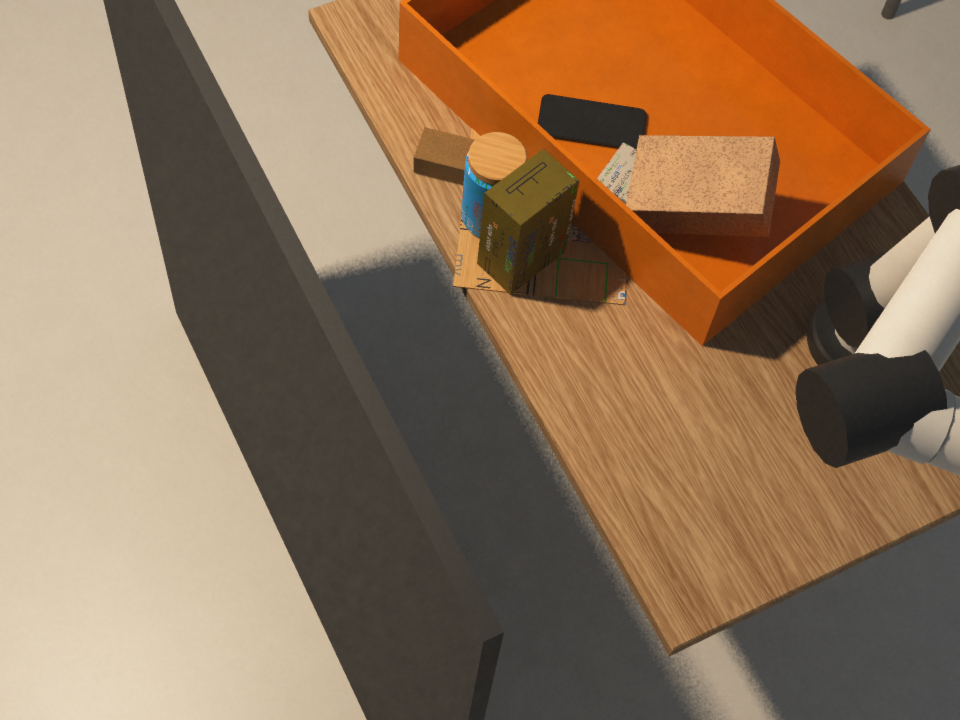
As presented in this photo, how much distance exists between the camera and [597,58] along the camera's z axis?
2.183 metres

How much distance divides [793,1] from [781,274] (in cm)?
134.1

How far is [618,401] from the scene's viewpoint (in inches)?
75.98

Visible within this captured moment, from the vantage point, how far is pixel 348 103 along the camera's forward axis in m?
2.972

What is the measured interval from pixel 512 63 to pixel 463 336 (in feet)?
2.267

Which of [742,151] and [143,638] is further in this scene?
[143,638]

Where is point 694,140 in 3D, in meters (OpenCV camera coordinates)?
(0.277, -0.283, 1.983)

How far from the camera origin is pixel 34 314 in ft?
8.906

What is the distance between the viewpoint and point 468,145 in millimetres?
2056

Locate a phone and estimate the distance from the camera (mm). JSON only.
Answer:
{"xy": [591, 121], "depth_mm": 2119}

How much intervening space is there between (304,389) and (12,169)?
1.392 m

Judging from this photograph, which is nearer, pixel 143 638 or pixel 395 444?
pixel 395 444

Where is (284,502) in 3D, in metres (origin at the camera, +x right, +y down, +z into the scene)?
(-0.293, 0.214, 2.305)

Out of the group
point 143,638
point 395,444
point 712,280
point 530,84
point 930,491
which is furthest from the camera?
point 143,638

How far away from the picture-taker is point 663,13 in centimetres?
222.9

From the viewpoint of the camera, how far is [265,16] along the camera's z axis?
3.061 meters

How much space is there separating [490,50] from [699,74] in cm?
29.8

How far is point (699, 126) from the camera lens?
213.6cm
